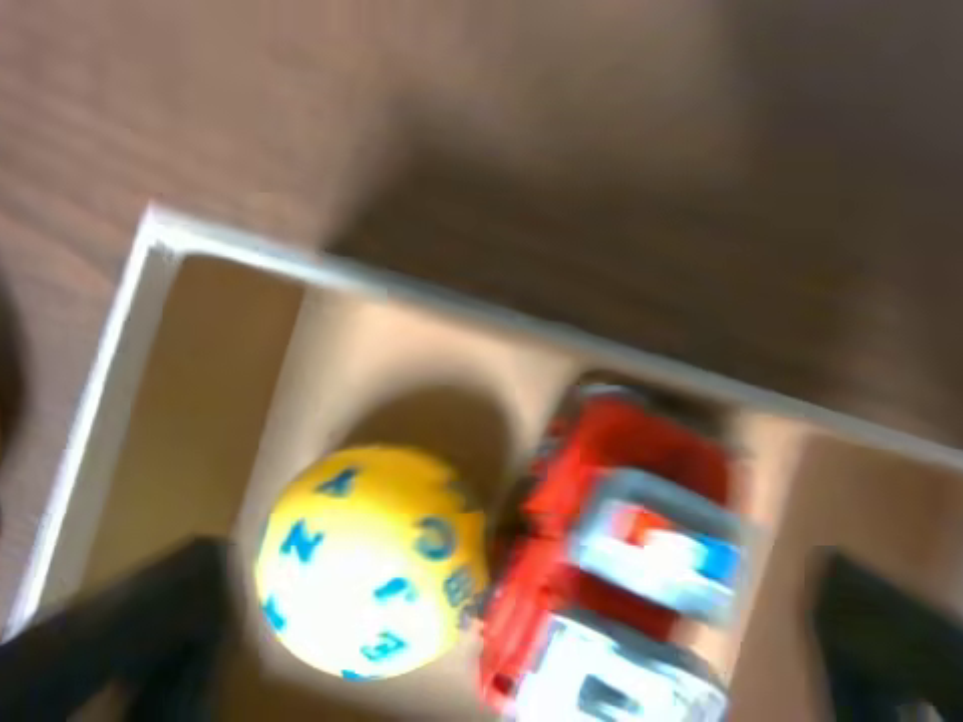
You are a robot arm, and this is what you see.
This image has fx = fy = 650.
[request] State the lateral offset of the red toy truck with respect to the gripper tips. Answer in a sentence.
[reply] To line the gripper up with the red toy truck, it needs to move 2.8 cm right.
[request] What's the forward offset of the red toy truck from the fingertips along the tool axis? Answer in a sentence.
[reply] Along the tool axis, the red toy truck sits beyond the tool tip by 6.0 cm.
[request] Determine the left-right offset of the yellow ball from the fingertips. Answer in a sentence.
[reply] In the left-right direction, the yellow ball is displaced from the claw by 3.8 cm left.
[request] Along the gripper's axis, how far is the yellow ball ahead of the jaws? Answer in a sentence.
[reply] Looking down the gripper's axis, the fingertips are behind the yellow ball by 6.4 cm.
